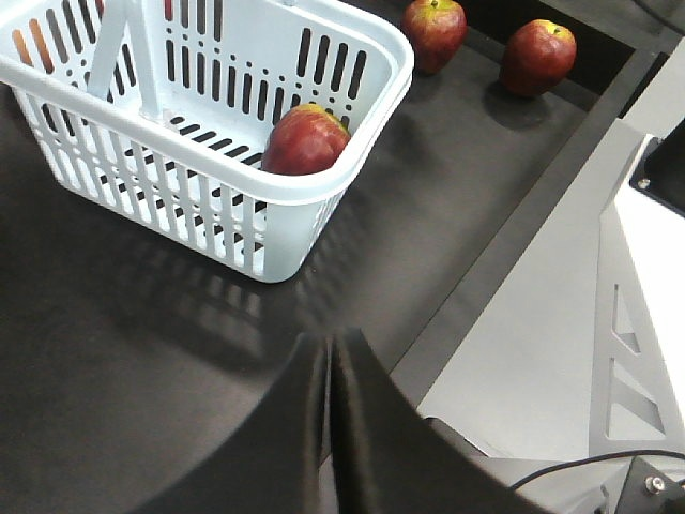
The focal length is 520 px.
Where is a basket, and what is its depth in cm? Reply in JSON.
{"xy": [267, 202], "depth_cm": 31.4}
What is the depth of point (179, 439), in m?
0.352
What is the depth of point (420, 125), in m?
0.578
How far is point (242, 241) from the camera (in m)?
0.386
